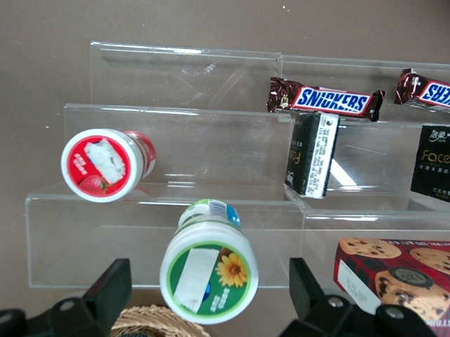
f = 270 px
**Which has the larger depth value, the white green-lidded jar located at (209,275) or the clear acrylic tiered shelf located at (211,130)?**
The clear acrylic tiered shelf

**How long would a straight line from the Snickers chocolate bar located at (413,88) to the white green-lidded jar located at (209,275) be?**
34.4 centimeters

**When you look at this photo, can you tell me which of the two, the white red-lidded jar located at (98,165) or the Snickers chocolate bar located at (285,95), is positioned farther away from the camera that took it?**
The Snickers chocolate bar

